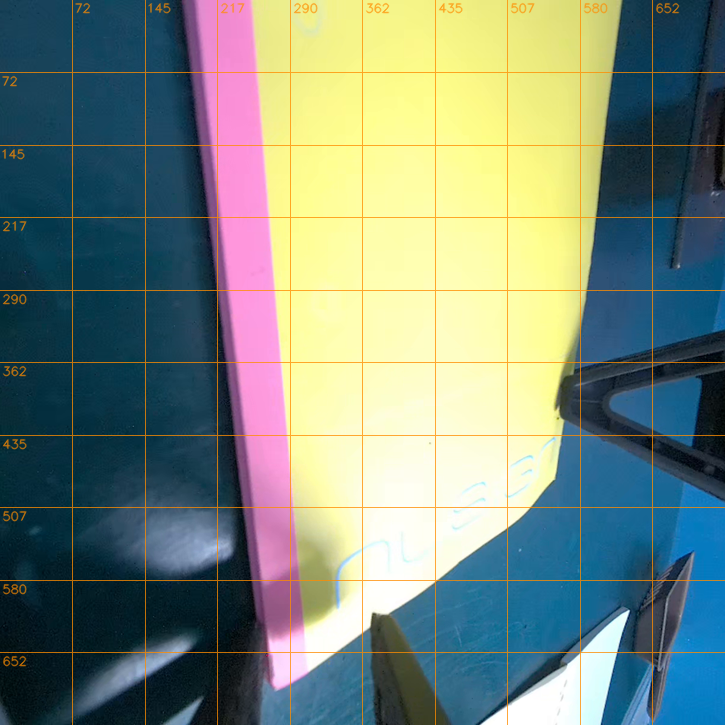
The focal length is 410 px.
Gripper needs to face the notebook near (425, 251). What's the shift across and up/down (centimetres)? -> right 3 cm and up 7 cm
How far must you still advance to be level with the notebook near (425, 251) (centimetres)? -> 4 cm
